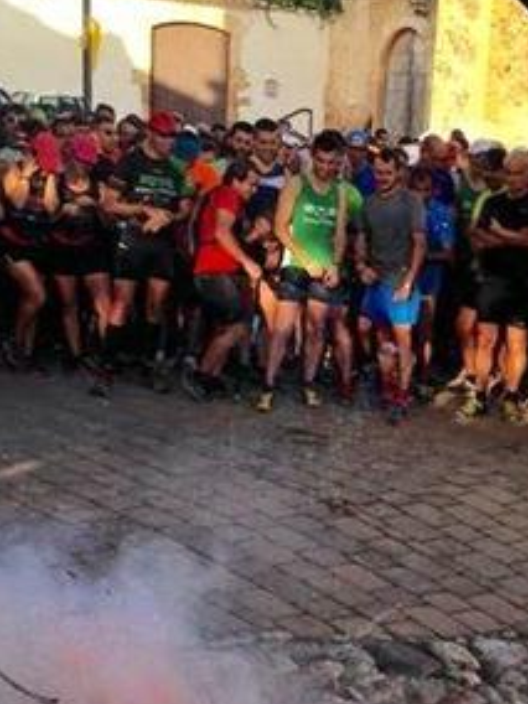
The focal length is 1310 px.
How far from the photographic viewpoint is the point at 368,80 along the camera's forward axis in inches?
1427

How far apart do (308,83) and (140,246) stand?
97.9 ft

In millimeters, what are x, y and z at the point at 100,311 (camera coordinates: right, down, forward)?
(-1060, -258, 8668)

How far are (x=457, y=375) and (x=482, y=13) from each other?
1439cm

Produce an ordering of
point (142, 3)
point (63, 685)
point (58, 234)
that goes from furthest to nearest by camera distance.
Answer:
point (142, 3), point (58, 234), point (63, 685)

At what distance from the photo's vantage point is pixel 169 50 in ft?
119

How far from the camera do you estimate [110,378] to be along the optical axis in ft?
28.3

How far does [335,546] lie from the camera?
6.10m

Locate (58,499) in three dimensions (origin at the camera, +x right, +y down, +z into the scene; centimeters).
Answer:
(-99, 72, 637)

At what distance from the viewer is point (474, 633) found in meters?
5.35

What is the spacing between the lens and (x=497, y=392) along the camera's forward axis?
9.00 meters

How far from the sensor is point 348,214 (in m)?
8.65

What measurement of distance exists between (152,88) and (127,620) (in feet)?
106

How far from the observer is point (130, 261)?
339 inches

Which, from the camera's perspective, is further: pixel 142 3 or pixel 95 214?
pixel 142 3

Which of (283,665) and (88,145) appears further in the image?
(88,145)

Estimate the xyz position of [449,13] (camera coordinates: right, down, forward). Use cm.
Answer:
(318, -573, 2285)

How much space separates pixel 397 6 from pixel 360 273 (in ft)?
91.5

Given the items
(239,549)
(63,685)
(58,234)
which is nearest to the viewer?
(63,685)

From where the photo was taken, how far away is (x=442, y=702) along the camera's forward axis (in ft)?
15.6

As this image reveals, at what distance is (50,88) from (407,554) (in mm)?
30580

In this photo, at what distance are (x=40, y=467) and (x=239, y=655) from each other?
7.56 feet

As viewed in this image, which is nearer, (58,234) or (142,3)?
(58,234)
